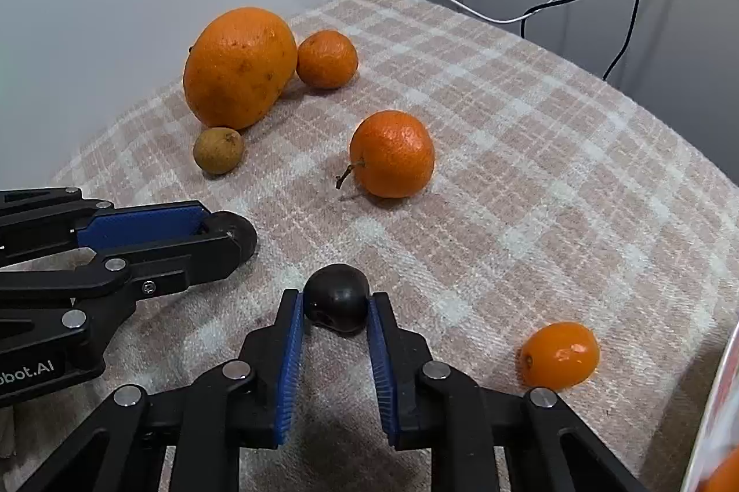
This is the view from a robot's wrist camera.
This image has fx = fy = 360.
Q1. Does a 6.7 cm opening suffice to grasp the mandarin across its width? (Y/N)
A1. Y

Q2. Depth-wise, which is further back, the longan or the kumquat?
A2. the longan

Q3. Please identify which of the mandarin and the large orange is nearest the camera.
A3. the mandarin

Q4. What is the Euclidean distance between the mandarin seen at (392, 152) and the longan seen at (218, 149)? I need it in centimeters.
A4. 9 cm

